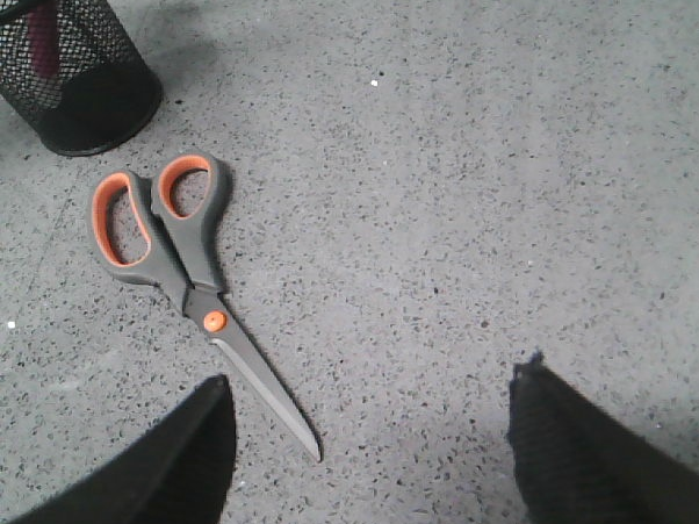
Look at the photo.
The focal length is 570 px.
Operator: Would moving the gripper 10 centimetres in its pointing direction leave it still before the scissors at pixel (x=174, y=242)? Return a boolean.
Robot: True
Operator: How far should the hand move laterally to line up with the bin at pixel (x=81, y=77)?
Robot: 16.6 centimetres to the left
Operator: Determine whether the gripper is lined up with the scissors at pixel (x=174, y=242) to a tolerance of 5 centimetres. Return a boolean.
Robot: False
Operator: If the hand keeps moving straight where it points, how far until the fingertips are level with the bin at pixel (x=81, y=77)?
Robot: 24.8 centimetres
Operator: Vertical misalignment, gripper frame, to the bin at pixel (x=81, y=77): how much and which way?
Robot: 5.2 centimetres up
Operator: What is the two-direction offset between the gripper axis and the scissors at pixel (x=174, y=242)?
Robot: 10.2 centimetres to the left and 2.5 centimetres down
